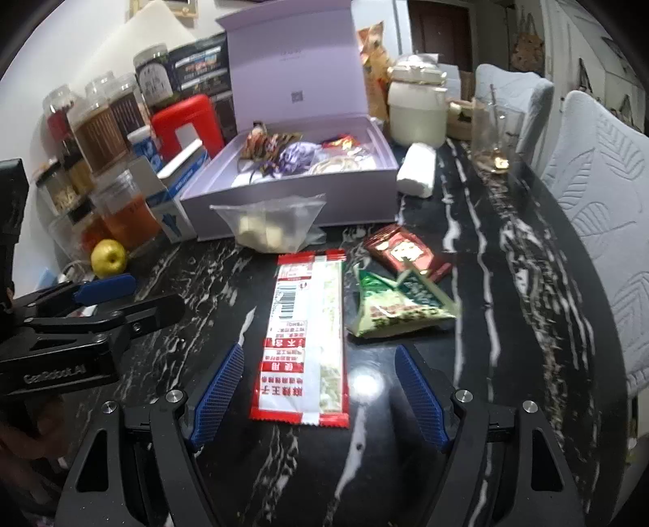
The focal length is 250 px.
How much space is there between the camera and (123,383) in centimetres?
15.6

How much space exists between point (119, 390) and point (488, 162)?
52.9 cm

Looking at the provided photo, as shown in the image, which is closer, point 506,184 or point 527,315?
point 527,315

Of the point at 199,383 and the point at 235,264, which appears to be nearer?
the point at 199,383

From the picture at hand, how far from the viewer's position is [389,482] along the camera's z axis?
10.0 centimetres

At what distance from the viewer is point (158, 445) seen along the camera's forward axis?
0.167ft

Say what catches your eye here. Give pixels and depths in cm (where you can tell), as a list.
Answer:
- red-brown packet (406, 253)
- white jar (414, 110): 29.0 cm
- green packet (394, 304): 15.5 cm
- open lilac box (358, 196): 21.9 cm
- white roll (418, 170): 26.5 cm
- glass (493, 134)

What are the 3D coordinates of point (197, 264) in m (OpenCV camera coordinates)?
(-0.128, -0.013, 0.241)

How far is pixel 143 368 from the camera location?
0.166m

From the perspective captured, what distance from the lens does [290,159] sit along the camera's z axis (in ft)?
1.006

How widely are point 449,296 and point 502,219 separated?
143 millimetres

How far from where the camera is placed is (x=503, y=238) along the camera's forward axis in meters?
0.203

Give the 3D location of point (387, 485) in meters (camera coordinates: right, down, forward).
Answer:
(0.038, 0.115, 0.099)

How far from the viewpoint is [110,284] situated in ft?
0.497

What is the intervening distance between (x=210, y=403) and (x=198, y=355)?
106 millimetres

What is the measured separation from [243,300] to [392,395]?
0.135 m

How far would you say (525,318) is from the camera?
146 millimetres

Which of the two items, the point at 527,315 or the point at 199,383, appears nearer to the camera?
the point at 199,383
